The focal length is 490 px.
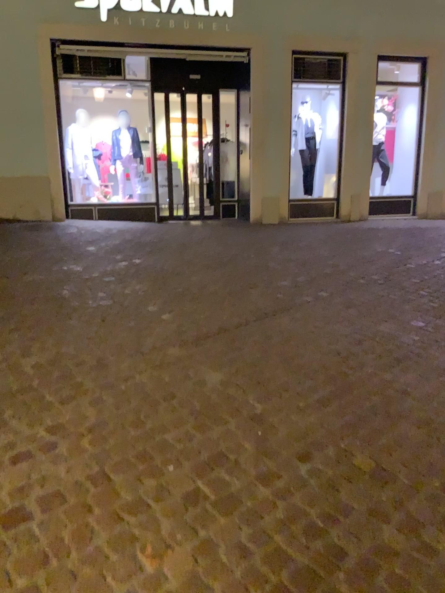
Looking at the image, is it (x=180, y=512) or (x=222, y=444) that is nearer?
(x=180, y=512)

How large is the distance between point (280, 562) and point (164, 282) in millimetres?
2983

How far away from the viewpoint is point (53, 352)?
9.83ft

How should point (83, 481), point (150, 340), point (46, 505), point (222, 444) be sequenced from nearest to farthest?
1. point (46, 505)
2. point (83, 481)
3. point (222, 444)
4. point (150, 340)

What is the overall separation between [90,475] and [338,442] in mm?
1118

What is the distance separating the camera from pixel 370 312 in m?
3.89

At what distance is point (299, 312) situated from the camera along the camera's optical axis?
12.6 feet

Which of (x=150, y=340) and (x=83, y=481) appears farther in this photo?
(x=150, y=340)

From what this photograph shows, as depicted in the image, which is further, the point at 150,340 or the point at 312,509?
the point at 150,340

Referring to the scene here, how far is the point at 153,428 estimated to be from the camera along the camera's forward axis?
2320 millimetres

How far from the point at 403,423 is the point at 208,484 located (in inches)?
42.9

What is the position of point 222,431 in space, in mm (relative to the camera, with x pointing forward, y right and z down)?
(2334, 4, 666)

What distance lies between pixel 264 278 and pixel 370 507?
2858 millimetres

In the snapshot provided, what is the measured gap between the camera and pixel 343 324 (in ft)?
12.0

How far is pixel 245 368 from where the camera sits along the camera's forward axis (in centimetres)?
296

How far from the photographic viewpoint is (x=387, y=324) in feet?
12.1

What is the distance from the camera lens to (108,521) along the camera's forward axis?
178 cm

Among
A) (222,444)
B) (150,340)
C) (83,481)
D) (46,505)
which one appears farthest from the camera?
(150,340)

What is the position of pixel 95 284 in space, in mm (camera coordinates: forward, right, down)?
(4223, -1082, -43)

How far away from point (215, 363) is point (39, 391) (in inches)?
39.7

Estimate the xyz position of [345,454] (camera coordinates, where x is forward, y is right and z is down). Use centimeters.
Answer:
(222, 56, 74)

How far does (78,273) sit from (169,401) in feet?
7.57

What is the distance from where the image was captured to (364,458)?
2.20m
